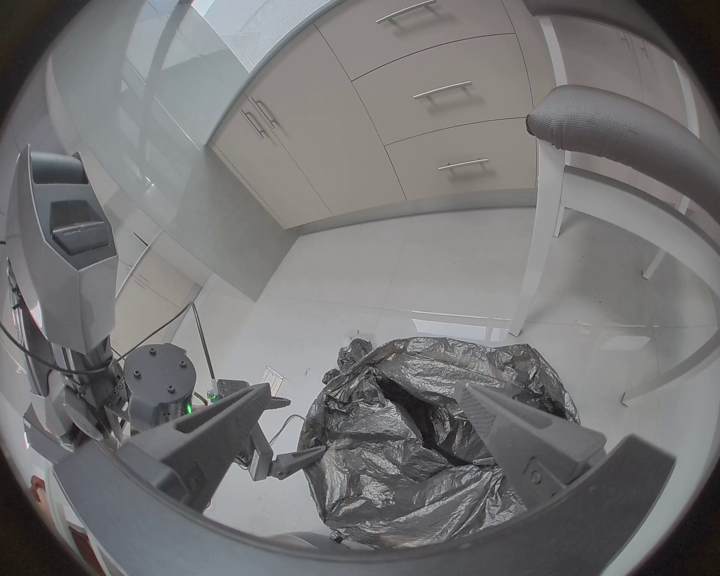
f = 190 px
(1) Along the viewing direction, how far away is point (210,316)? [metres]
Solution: 1.276
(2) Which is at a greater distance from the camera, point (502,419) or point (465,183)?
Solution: point (465,183)
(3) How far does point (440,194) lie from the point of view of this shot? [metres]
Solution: 0.615
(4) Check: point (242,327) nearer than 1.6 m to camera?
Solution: Yes.
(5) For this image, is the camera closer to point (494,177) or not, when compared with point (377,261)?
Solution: Yes.
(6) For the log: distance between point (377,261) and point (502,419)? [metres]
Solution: 0.709
